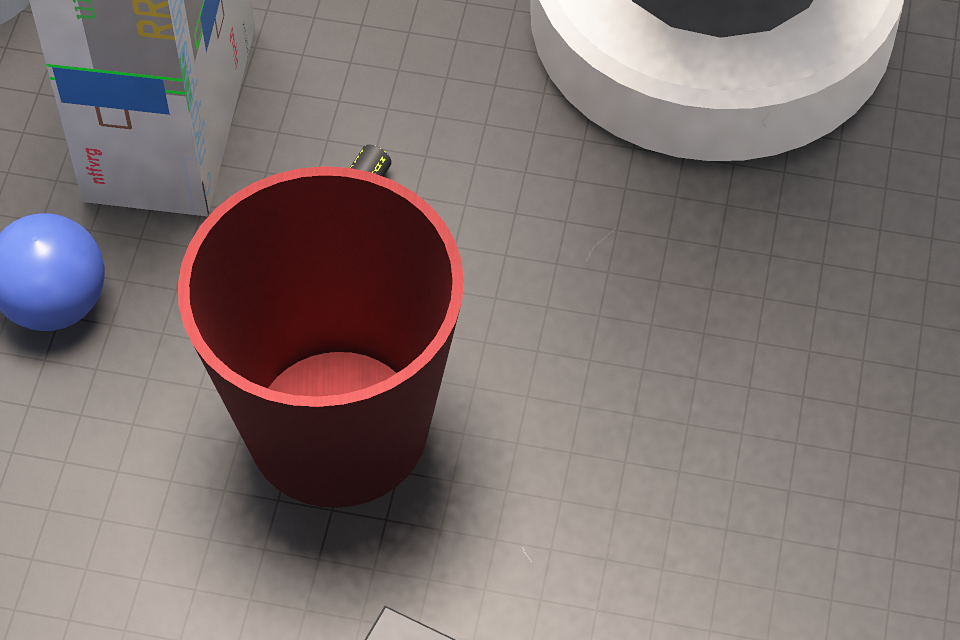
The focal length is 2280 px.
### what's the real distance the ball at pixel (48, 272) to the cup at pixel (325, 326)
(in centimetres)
8.2

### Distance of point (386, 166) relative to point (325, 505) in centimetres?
11.8

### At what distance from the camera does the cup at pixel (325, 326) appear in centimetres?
67.2

